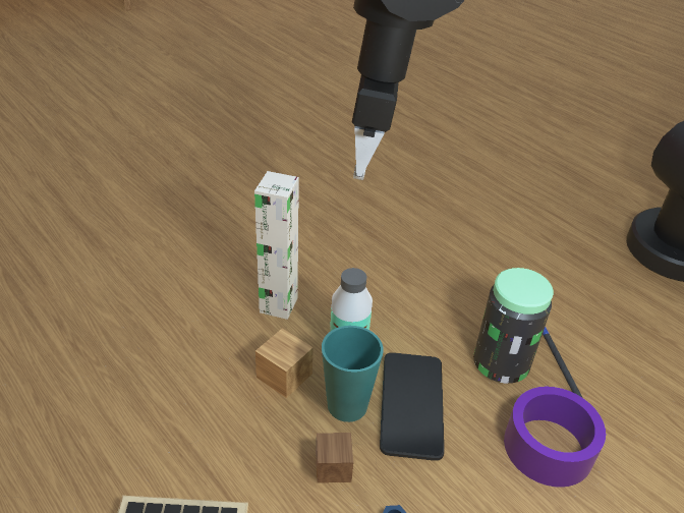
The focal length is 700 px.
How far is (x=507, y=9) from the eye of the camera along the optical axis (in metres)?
1.80

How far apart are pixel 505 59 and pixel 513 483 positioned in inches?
42.41

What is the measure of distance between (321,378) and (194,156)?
21.27 inches

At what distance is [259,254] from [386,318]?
0.648ft

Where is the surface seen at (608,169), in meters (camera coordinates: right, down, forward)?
(0.467, -0.153, 1.248)

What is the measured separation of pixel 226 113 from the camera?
134.0 centimetres

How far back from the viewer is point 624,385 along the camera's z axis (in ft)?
2.87

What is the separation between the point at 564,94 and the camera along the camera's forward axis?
4.788 ft

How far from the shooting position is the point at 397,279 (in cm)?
100.3

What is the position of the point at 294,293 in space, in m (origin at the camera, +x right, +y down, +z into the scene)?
(-0.064, 0.050, 0.939)

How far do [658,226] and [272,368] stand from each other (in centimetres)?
62.0

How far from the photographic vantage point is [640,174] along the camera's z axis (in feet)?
4.07

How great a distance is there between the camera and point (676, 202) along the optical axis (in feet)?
3.29

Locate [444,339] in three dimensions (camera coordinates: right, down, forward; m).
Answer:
(0.133, 0.108, 0.919)

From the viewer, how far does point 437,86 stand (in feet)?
4.80

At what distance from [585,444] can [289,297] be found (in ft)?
1.29

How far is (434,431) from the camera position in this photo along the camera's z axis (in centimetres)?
79.9

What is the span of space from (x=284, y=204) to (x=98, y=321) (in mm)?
312
